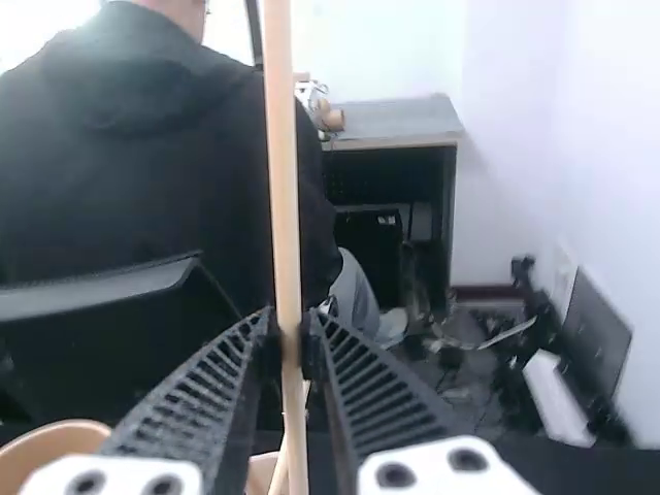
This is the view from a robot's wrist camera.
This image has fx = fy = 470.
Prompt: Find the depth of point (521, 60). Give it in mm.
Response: approx. 1015 mm

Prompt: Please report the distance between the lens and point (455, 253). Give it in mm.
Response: approx. 1156 mm

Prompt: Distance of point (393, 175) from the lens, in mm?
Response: approx. 1083 mm

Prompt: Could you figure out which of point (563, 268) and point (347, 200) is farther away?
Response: point (347, 200)

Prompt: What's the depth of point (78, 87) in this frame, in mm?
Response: approx. 444 mm

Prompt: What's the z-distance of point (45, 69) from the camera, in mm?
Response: approx. 448 mm

